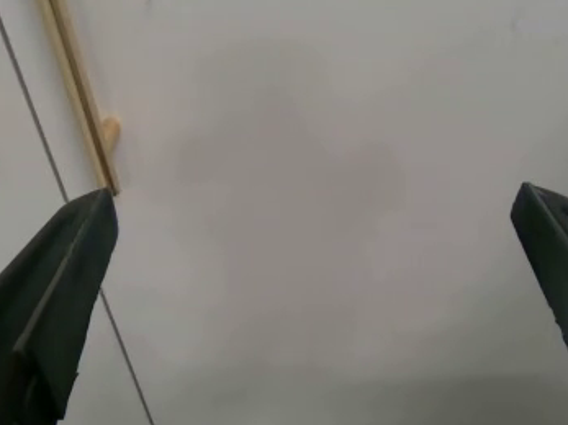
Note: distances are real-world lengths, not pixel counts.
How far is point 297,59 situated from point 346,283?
0.16 m

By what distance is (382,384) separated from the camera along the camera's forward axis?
1.457 feet

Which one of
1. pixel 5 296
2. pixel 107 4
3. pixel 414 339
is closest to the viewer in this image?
pixel 5 296

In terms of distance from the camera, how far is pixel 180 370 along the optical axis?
16.44 inches

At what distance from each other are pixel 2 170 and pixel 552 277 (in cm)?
26.7

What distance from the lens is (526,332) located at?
0.40m

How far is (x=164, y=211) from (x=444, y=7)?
0.18m

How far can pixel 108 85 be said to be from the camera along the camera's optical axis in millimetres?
248

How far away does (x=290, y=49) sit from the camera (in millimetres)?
240

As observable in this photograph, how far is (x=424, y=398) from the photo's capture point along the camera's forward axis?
0.46 m

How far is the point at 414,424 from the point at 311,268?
250 mm

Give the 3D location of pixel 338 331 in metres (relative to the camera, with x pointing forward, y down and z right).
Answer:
(0.388, 0.087, 0.039)

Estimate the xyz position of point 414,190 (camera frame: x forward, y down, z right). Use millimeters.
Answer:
(300, -12, 73)

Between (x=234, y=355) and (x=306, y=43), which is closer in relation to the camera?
(x=306, y=43)

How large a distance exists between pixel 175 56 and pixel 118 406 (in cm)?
33.3

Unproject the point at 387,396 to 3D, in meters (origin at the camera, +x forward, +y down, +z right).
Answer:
(0.458, 0.159, 0.089)

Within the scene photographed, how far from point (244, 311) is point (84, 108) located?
183mm

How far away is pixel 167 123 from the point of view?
0.26 m

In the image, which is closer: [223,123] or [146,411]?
[223,123]

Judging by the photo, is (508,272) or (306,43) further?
(508,272)

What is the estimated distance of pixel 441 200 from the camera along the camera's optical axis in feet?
1.00

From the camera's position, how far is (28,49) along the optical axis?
0.771ft

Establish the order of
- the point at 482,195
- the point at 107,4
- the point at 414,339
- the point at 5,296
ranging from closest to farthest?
the point at 5,296 < the point at 107,4 < the point at 482,195 < the point at 414,339
